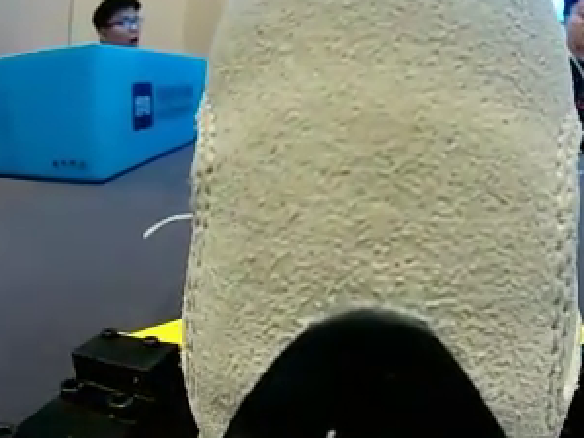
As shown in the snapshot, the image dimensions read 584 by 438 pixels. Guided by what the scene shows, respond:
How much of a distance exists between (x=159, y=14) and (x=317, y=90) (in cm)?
281.7

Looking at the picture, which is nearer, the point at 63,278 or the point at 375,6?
the point at 375,6

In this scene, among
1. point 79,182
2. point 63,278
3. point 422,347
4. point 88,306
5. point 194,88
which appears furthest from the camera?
point 194,88

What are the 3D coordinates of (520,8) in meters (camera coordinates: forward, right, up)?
(0.055, 0.037, 0.035)

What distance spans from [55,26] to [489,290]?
8.584 ft

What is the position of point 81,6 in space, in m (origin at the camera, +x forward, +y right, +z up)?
(2.045, -1.359, 1.188)

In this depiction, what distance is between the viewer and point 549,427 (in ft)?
0.179

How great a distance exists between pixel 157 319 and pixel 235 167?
0.441 feet

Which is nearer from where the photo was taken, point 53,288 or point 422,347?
point 422,347

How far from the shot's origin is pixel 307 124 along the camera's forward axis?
2.36 inches

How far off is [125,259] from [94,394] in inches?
6.98

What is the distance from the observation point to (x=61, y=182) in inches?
15.93

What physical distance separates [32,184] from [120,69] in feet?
0.534

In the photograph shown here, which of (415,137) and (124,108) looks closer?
(415,137)

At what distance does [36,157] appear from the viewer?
1.332 feet

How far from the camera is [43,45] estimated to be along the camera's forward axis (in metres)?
1.916

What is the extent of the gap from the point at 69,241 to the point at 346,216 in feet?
0.842

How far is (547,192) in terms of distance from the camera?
54 millimetres

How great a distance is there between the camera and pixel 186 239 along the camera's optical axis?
0.892ft

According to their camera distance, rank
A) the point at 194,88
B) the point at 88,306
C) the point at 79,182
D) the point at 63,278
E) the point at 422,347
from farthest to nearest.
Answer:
1. the point at 194,88
2. the point at 79,182
3. the point at 63,278
4. the point at 88,306
5. the point at 422,347

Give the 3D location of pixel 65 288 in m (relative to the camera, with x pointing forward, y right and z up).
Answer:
(0.197, -0.123, -0.041)

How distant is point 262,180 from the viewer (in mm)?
63

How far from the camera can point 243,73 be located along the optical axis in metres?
0.066
